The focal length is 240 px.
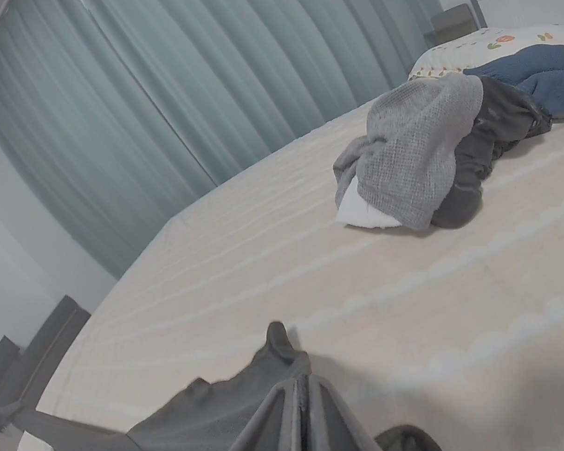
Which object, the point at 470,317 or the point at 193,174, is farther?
the point at 193,174

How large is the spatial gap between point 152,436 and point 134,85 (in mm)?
1759

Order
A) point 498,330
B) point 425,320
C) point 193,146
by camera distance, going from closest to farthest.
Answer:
1. point 498,330
2. point 425,320
3. point 193,146

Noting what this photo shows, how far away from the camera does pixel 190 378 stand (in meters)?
0.23

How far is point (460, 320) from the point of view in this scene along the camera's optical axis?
13.1cm

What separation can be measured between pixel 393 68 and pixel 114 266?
2.87 meters

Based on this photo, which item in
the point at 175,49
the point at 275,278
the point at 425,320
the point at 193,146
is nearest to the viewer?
the point at 425,320

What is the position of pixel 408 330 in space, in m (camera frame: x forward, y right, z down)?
(0.150, 0.092, 0.075)

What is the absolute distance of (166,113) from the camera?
4.511 feet

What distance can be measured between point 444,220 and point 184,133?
1.57 m

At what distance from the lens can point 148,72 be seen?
1.24 m

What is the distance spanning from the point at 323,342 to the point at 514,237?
0.613 feet

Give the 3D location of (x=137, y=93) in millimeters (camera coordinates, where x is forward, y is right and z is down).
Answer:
(1317, -912, -854)

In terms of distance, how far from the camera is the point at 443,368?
11.5 centimetres

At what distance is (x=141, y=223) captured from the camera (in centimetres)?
189.2

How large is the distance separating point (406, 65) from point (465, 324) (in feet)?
5.05

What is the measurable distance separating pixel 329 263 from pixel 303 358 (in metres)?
0.12

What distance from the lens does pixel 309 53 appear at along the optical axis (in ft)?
3.81

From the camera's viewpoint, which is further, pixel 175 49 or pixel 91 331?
pixel 175 49

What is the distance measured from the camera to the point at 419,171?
0.620 ft

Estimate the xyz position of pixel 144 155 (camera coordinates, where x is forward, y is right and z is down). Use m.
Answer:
(1.552, -0.958, -0.507)

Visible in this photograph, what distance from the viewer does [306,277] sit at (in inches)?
10.40

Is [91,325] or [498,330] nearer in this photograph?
[498,330]
